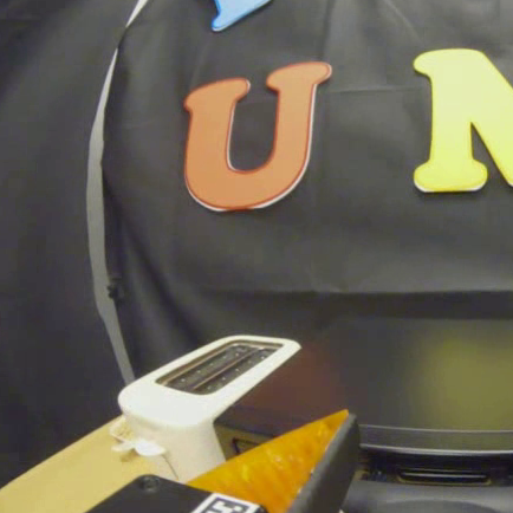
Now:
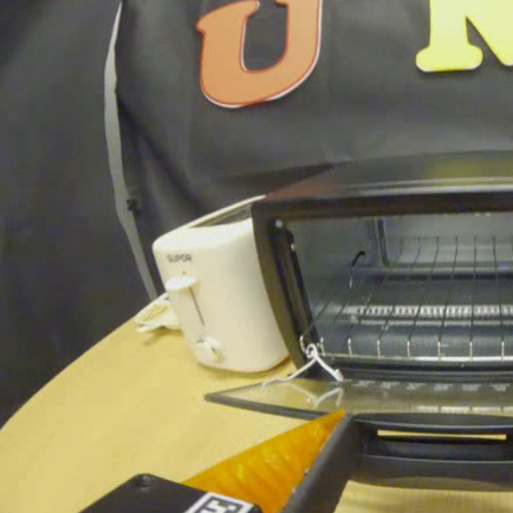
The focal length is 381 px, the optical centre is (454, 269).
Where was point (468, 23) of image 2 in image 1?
[473, 130]
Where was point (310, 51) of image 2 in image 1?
[299, 154]
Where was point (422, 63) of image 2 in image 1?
[421, 181]
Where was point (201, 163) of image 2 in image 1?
[183, 269]
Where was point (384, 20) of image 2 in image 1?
[382, 121]
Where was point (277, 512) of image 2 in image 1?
on the gripper
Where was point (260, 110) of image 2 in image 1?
[245, 218]
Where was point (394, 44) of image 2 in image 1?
[391, 152]
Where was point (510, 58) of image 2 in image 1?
out of view
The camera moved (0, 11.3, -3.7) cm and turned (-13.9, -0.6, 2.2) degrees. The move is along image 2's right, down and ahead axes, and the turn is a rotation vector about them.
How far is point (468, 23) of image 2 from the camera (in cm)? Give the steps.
Match in image 1: (473, 130)
Lens distortion: too large to triangulate
Depth ≈ 52.4 cm
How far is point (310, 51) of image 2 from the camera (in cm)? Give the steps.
Match in image 1: (299, 154)
Lens distortion: too large to triangulate
Depth ≈ 53.3 cm
